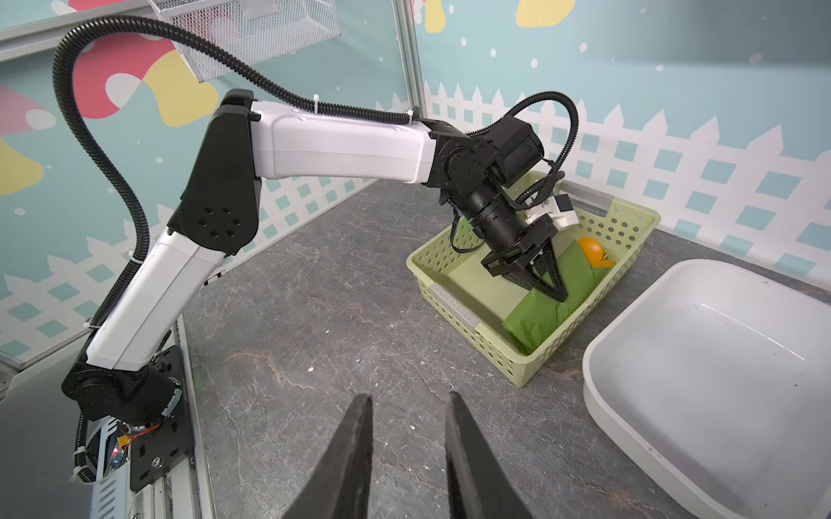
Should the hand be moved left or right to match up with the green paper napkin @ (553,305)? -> right
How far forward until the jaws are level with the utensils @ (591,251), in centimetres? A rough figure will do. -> 33 centimetres
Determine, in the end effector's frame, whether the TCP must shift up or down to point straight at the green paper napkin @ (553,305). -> down
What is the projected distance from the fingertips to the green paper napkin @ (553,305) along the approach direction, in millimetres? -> 254 millimetres
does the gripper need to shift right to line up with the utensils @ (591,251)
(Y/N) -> Y
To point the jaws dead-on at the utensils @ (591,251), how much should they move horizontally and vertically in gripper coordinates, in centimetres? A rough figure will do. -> right: 28 centimetres; down: 12 centimetres
